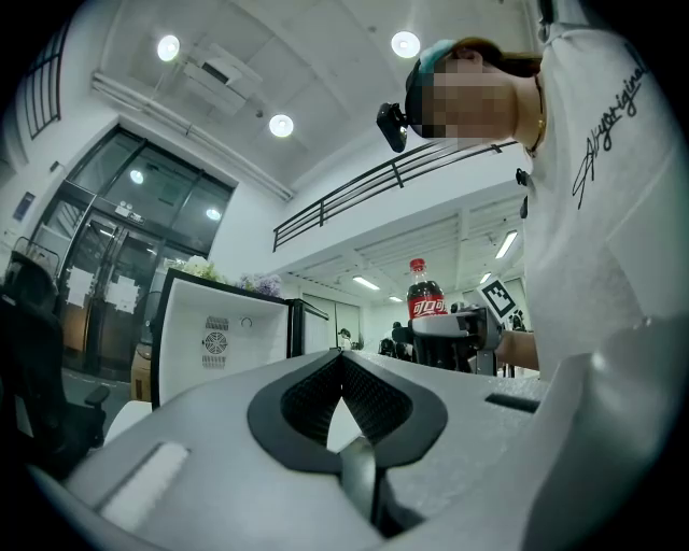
the bottle seen at (427, 302) depth from viewpoint: 0.8ft
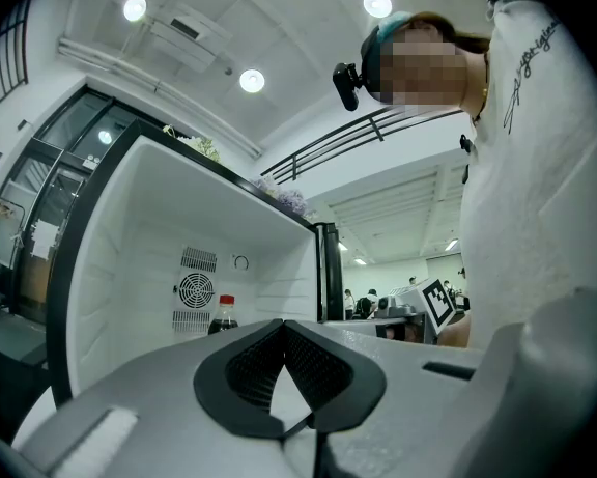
the bottle seen at (224, 315) depth from viewpoint: 0.9ft
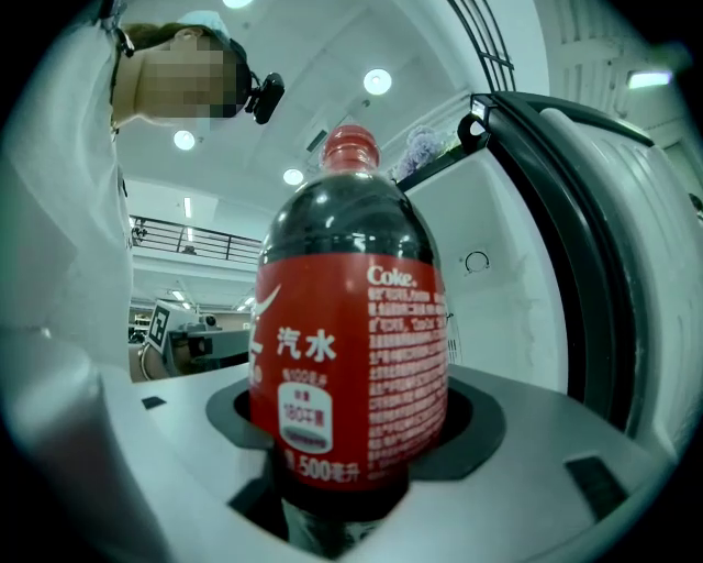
the point at (464, 255) depth from viewpoint: 1.0ft
